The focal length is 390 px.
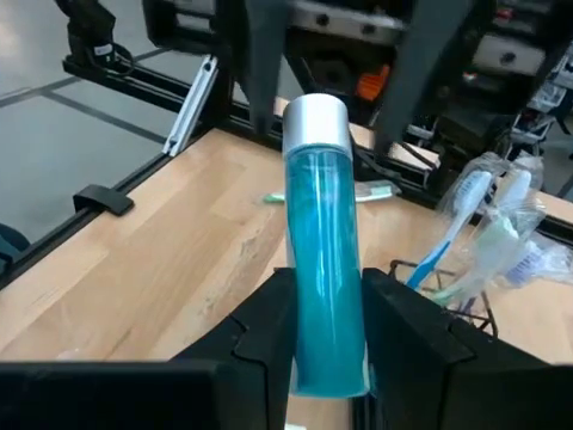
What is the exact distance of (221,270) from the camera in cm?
38.7

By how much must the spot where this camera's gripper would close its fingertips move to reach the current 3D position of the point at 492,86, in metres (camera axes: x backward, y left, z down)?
(-0.057, -0.078, -0.075)

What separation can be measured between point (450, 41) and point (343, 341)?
0.110m

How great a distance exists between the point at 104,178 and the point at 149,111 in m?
0.681

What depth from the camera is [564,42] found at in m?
0.149

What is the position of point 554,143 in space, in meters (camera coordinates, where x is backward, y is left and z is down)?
(-2.870, -2.029, -0.538)

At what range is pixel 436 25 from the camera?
13.1cm

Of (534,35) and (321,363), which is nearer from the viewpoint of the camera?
(321,363)

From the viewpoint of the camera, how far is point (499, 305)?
16.88 inches

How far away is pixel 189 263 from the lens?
385 mm

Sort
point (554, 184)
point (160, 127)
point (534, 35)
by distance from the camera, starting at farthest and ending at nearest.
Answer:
point (554, 184), point (160, 127), point (534, 35)

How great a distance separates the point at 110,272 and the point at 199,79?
0.987ft

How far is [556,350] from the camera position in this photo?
0.393 meters

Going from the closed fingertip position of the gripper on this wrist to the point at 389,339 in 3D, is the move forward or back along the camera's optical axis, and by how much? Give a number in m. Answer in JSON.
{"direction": "back", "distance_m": 0.028}

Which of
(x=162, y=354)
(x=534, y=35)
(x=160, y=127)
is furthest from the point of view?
(x=160, y=127)

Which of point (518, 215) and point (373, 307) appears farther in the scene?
point (518, 215)

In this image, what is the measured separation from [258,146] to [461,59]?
45.3 centimetres

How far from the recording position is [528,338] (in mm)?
398

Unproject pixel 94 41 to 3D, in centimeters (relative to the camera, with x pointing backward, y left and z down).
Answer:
(-60.5, 30.3, -27.5)

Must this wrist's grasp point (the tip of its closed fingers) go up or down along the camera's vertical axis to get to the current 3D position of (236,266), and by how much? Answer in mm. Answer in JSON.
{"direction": "down", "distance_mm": 34}

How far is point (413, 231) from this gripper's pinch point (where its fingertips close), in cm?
42.4

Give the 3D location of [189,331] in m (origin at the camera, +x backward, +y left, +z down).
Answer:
(-0.328, 0.083, 0.100)

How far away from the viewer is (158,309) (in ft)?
1.110

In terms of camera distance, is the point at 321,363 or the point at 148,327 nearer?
the point at 321,363

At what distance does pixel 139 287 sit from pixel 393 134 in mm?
301

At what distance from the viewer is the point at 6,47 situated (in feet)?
8.079

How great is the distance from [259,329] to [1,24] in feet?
11.811
